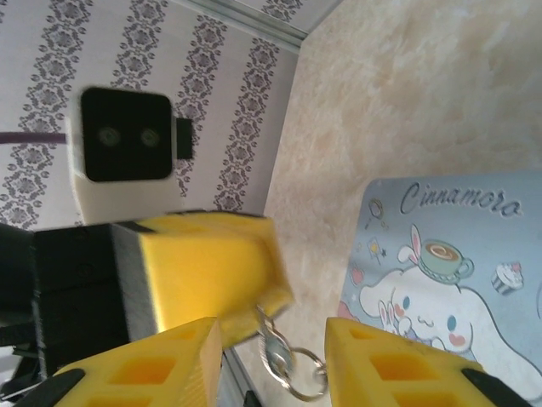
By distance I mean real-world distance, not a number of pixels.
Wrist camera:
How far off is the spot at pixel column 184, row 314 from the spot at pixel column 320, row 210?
I get 42.2 centimetres.
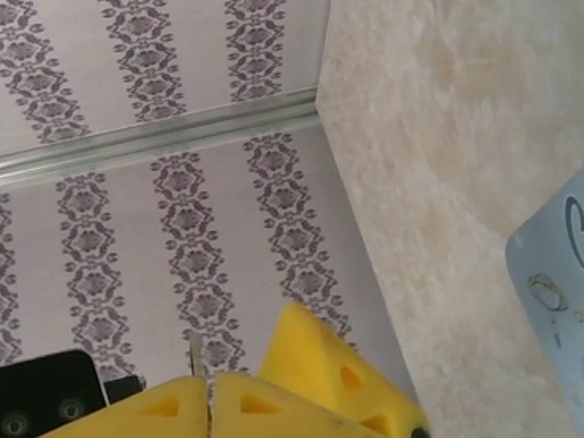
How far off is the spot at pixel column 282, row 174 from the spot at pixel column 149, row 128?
I get 19.4 centimetres.
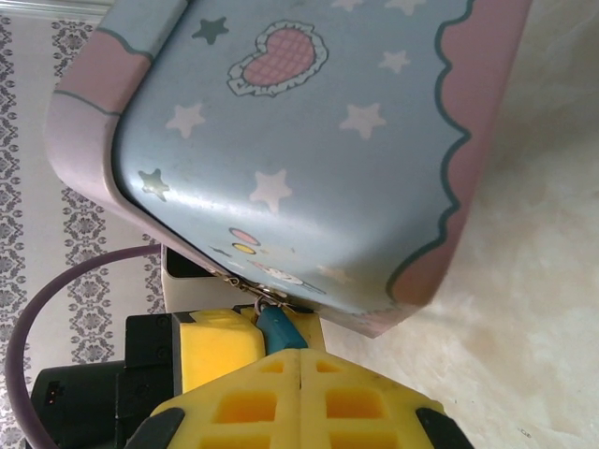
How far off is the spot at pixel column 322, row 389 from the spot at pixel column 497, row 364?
I get 16.9 centimetres.
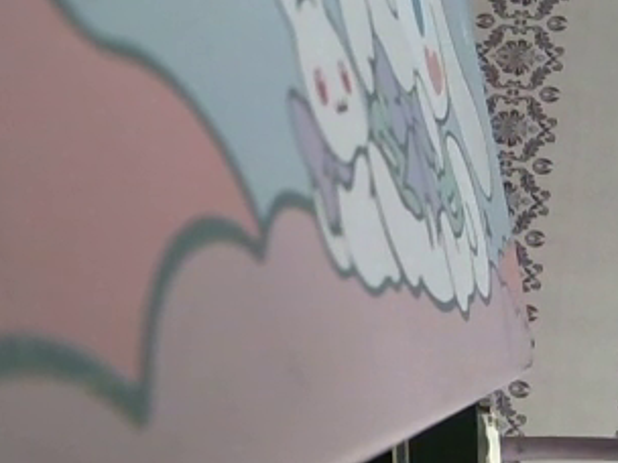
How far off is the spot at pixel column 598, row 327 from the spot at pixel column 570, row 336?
I get 2.2 centimetres.
